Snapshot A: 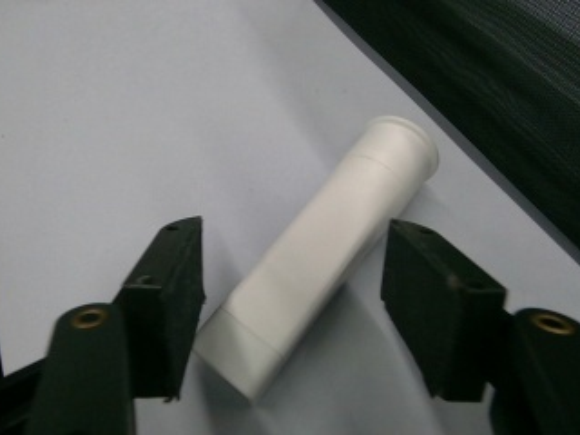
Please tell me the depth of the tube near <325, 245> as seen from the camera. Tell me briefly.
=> The depth is 10.4 cm.
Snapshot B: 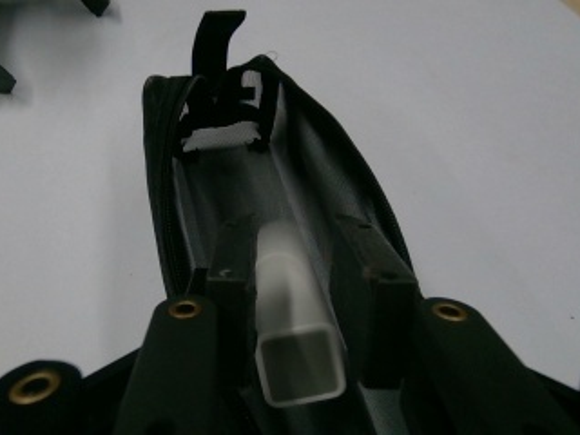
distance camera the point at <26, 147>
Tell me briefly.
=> It's 22.0 cm away.
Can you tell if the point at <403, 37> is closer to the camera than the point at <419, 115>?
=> No
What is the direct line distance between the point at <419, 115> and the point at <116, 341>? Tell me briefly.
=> approx 22.3 cm
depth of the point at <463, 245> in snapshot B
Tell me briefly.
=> Maybe 21.6 cm.
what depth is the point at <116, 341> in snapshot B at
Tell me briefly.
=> The depth is 17.1 cm.
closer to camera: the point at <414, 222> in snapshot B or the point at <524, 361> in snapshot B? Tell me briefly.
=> The point at <524, 361> in snapshot B is in front.
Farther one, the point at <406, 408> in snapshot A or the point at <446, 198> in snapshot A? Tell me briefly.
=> The point at <446, 198> in snapshot A is deeper.
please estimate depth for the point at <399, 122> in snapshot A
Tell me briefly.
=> Around 12.1 cm.
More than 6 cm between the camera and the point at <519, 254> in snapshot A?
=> Yes
